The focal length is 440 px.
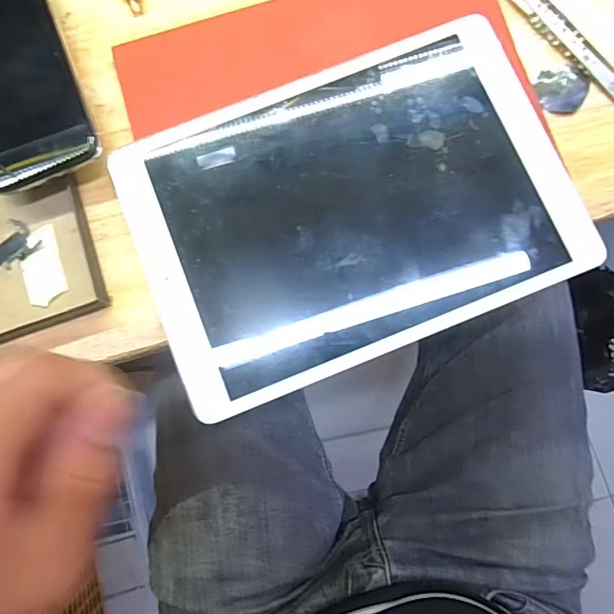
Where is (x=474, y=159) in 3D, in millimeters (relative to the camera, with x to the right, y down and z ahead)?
(98, -86, 256)

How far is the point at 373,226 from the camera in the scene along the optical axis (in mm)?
253

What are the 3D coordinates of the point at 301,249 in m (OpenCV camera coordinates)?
(-0.003, -0.033, 0.254)

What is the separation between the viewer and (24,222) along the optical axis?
0.898ft

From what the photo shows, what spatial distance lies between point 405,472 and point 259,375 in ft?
0.876

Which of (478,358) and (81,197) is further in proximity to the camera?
(478,358)

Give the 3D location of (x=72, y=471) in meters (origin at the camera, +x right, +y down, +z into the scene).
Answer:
(-0.074, 0.051, 0.143)

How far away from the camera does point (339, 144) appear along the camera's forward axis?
0.260 meters

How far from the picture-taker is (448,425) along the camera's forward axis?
43.8cm

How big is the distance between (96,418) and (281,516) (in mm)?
274

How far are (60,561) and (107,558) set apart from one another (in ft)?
2.520

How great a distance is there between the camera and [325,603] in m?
0.349

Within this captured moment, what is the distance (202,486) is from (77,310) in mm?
176

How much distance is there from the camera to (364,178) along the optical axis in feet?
0.842

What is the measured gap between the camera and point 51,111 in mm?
257

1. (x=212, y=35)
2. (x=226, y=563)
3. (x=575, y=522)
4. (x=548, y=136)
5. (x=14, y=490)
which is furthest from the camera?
(x=575, y=522)

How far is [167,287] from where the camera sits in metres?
0.254

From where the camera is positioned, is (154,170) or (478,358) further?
(478,358)

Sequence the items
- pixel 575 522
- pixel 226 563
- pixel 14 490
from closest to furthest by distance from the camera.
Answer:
pixel 14 490, pixel 226 563, pixel 575 522

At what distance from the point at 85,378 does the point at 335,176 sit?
0.174 meters

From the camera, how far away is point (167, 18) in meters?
0.287

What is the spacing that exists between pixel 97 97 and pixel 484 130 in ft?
0.794

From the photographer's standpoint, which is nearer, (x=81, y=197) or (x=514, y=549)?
(x=81, y=197)
